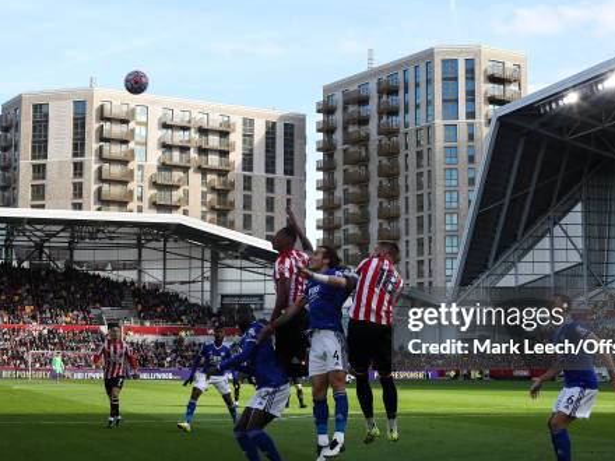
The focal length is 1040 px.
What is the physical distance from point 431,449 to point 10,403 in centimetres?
2030

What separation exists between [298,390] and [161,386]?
78.6ft

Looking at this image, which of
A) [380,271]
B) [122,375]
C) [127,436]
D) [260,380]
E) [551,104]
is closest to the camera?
[260,380]

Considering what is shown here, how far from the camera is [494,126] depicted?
71498 millimetres

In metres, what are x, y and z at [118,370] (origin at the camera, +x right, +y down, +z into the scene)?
(-4.16, 3.08, 22.96)

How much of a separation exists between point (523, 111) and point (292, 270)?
59.2 meters

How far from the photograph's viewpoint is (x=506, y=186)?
3055 inches

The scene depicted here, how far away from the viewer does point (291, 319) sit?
495 inches

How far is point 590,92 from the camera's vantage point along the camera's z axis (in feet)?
208

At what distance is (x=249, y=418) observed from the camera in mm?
11577

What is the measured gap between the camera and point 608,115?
6976 centimetres

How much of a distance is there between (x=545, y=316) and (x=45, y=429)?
2338 inches

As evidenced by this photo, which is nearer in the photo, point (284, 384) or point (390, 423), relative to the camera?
point (284, 384)

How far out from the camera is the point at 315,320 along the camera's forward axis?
42.7ft

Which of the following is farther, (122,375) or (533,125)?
(533,125)

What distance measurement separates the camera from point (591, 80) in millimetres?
61663

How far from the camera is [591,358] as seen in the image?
13.0 m

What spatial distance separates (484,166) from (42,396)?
43337mm

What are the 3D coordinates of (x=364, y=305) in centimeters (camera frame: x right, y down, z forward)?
(78, 104, 1447)

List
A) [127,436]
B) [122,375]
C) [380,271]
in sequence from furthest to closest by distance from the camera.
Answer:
[122,375]
[127,436]
[380,271]

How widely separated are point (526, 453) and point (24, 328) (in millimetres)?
67843

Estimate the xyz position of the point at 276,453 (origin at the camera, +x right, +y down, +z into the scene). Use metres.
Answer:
(-0.35, 2.49, 11.68)

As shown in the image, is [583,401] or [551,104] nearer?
[583,401]
